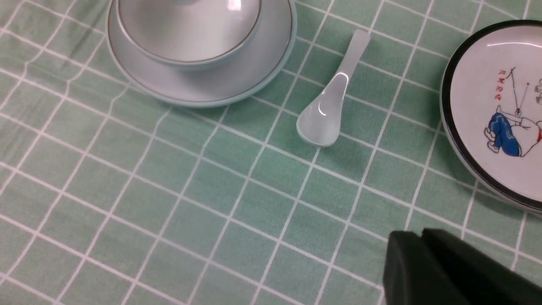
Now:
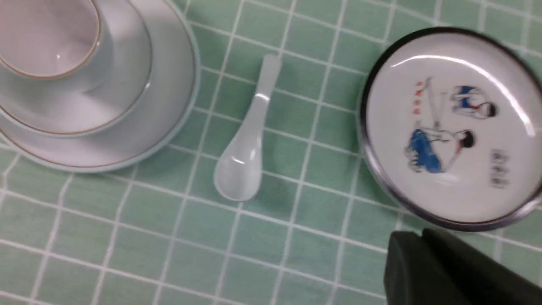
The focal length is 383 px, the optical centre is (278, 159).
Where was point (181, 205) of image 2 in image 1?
[260, 151]
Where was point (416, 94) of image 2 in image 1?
[498, 81]
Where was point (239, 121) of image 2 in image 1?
[323, 86]
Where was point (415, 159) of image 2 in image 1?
[493, 140]
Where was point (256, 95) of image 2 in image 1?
[342, 65]
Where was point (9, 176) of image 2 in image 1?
[115, 103]
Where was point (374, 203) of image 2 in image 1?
[448, 177]
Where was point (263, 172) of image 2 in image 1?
[340, 133]
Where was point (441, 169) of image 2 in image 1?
[521, 153]
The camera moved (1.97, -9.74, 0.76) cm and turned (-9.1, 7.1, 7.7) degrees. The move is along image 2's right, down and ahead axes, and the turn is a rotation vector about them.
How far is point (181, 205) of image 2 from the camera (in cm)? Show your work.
Same point in image 1: (260, 151)
Lens distortion: small
Corrected for the turn = (260, 151) rotated by (9.1, -7.1, -7.7) degrees = (206, 95)
Disparity in y = 95 - 205 = -110 px
Pixels from centre = 95 - 159 = -64 px
Depth = (focal length * move down - pixels from centre * move ahead) / disparity = (383 * (-9.74) - (-64) * 0.76) / (-110) = (-3730.42 - (-48.64)) / (-110) = -3681.78 / (-110) = 33.5 cm
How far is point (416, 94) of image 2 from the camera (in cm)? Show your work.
Same point in image 1: (498, 81)
Lens distortion: small
Corrected for the turn = (498, 81) rotated by (9.1, -7.1, -7.7) degrees = (432, -4)
Disparity in y = -4 - 94 = -98 px
Pixels from centre = -4 - 159 = -163 px
Depth = (focal length * move down - pixels from centre * move ahead) / disparity = (383 * (-9.74) - (-163) * 0.76) / (-98) = (-3730.42 - (-123.88)) / (-98) = -3606.54 / (-98) = 36.8 cm
